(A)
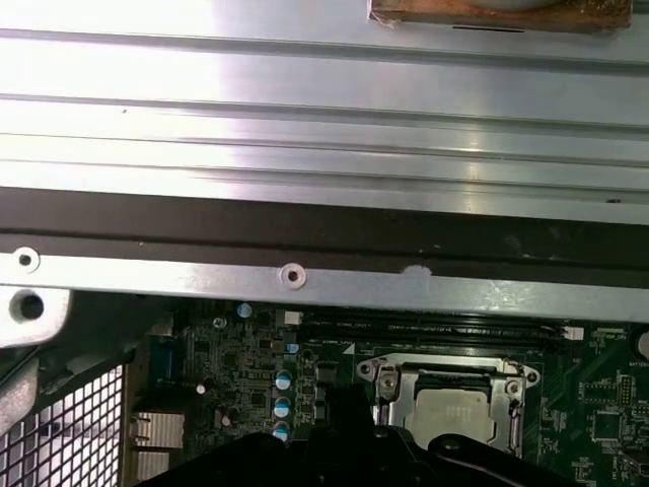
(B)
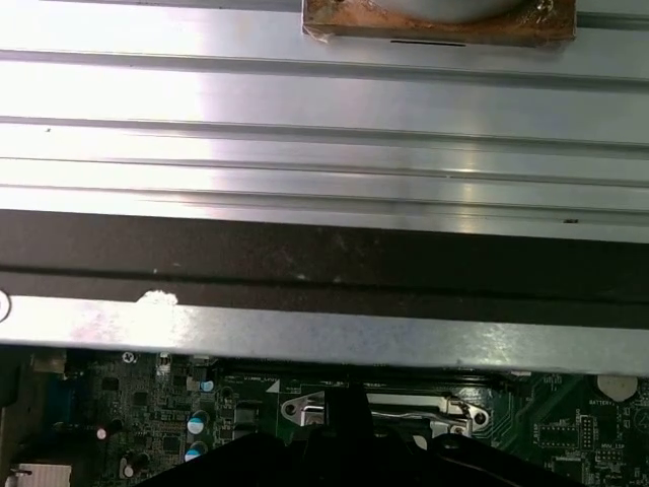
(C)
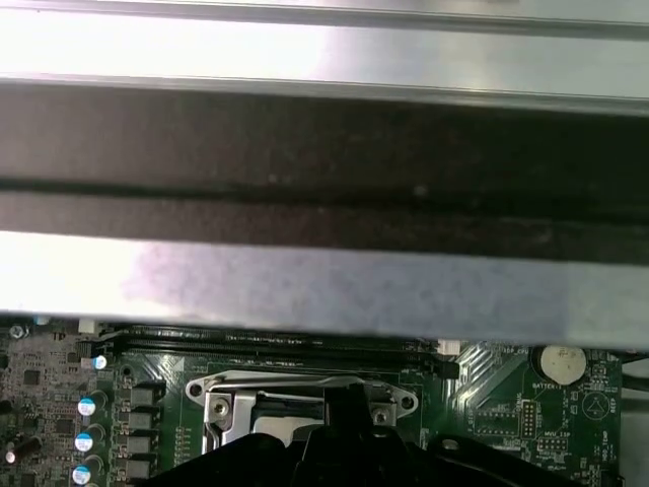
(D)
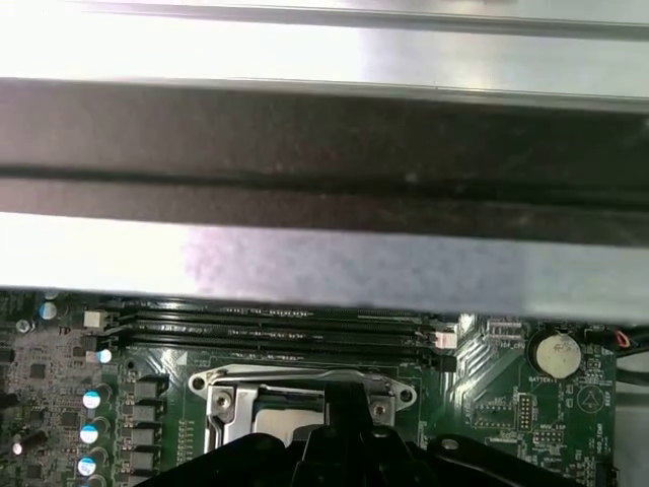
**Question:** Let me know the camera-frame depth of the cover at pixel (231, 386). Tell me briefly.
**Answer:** About 0.178 metres.

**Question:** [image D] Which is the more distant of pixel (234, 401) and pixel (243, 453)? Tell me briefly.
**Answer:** Looks like pixel (234, 401).

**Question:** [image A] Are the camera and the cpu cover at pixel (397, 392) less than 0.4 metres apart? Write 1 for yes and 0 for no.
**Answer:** 1

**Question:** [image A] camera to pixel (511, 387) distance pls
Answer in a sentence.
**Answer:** Its depth is about 0.219 metres.

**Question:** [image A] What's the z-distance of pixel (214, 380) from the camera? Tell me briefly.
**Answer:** 0.222 metres, roughly.

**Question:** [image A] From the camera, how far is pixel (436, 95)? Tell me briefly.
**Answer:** Estimated at 0.250 metres.

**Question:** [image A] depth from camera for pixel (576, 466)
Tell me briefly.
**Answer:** 0.225 metres from the camera.

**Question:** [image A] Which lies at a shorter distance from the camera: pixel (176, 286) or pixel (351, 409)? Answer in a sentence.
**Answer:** Pixel (176, 286) is the nearer one.

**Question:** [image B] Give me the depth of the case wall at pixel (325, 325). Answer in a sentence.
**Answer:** It's roughly 0.054 metres from the lens.

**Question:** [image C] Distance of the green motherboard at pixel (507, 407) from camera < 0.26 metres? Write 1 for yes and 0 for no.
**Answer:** 1

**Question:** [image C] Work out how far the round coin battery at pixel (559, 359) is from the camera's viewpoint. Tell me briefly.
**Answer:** 0.174 metres, roughly.

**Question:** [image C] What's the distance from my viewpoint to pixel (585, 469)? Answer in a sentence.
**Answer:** Its depth is about 0.177 metres.

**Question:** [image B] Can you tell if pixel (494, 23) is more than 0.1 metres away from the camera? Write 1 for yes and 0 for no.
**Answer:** 1

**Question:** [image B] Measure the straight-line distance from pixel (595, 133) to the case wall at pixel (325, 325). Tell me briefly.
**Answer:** Just about 0.257 metres.

